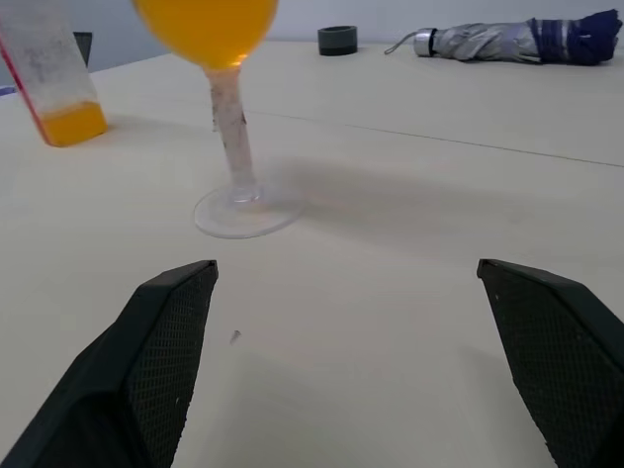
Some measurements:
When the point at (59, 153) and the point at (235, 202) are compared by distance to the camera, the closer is the point at (235, 202).
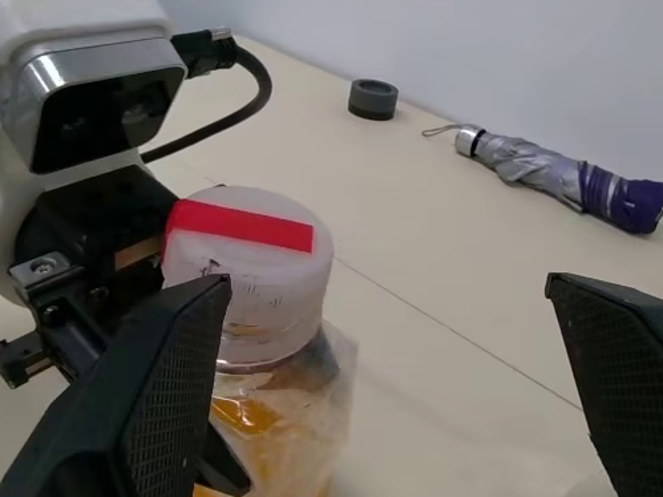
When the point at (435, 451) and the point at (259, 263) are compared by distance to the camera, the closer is the point at (259, 263).
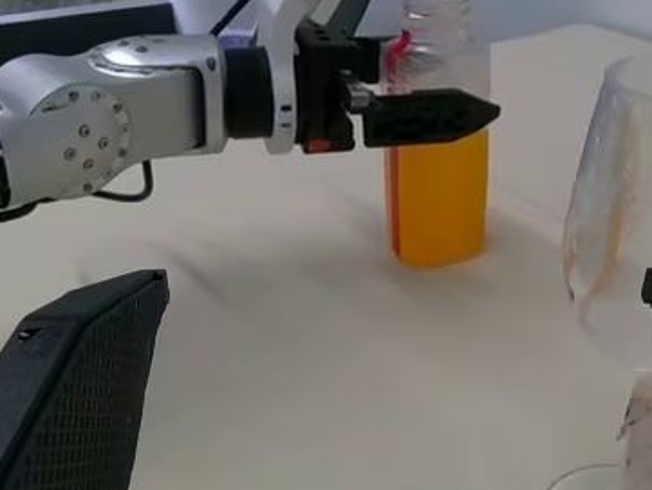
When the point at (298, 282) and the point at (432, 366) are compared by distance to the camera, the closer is the point at (432, 366).
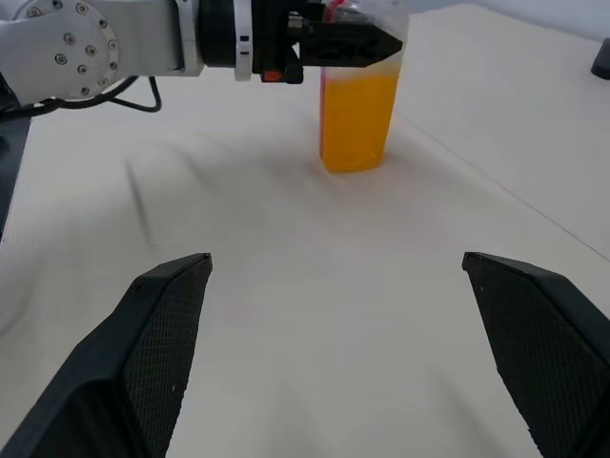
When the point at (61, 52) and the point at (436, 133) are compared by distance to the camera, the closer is the point at (61, 52).
